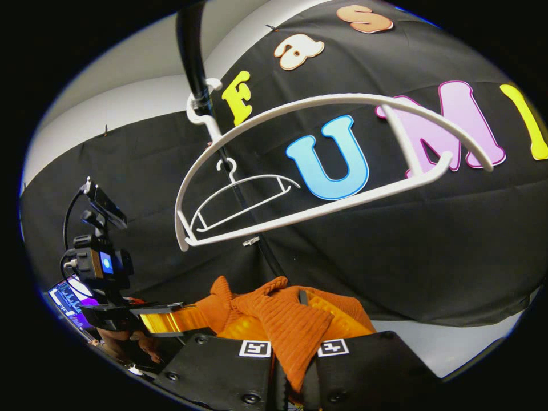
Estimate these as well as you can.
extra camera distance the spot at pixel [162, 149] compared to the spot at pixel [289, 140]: 195 millimeters
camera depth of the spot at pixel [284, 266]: 1023 millimeters
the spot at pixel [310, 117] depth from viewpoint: 585 millimeters
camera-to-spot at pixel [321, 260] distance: 811 millimeters
